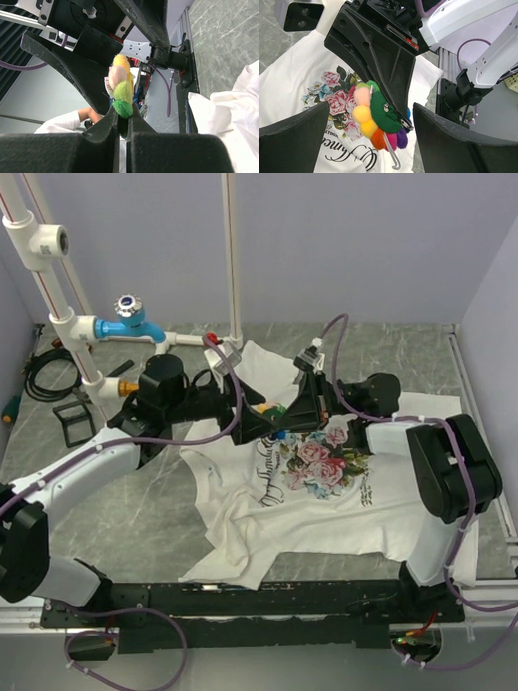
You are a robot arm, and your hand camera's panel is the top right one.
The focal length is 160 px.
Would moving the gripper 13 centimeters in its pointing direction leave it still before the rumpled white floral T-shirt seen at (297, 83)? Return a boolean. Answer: true
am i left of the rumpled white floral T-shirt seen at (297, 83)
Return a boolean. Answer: false
